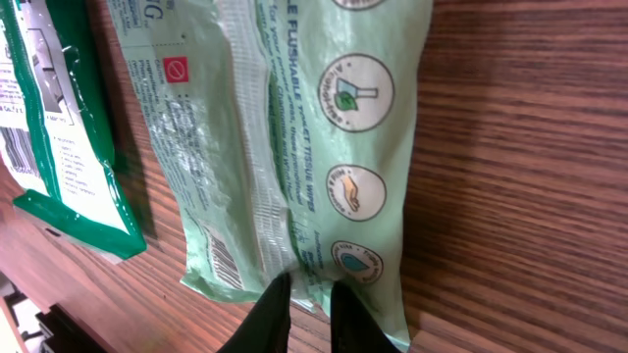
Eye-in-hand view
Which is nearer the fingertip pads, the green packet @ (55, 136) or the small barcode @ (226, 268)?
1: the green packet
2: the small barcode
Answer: 2
